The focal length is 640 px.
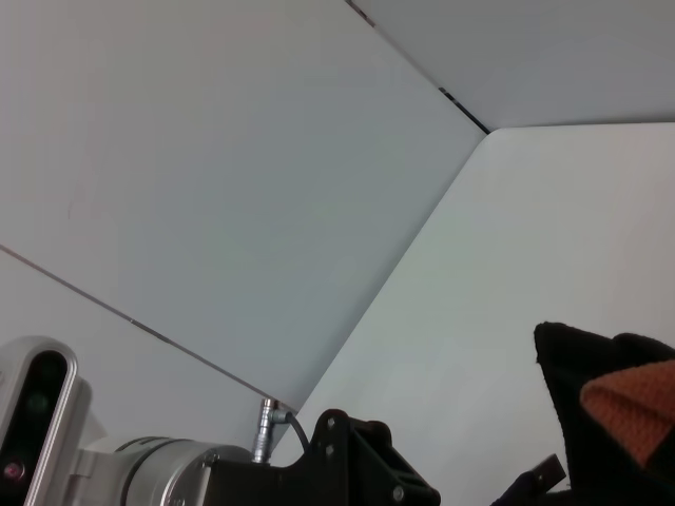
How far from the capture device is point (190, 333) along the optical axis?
27.42 inches

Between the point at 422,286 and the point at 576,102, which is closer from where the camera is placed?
the point at 576,102

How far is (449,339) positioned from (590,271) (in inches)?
5.79

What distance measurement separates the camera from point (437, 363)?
1.929 feet

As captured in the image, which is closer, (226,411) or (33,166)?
(33,166)

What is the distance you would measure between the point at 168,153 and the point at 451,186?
324 mm

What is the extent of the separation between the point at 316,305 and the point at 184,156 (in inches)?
8.86

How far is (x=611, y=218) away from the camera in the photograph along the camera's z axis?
51.1 centimetres

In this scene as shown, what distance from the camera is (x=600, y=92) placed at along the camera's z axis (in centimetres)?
55.0

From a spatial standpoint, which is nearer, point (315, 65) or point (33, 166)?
point (33, 166)

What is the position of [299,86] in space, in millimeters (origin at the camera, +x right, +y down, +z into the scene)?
(-50, -182, 694)

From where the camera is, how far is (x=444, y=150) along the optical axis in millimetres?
774

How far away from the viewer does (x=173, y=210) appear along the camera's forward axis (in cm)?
66.6

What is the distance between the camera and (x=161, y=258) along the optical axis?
67.0cm

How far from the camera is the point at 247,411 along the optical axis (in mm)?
736

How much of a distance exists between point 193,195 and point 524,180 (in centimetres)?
34.0

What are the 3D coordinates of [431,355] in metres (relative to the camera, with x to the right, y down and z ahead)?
(0.082, 0.095, 0.599)

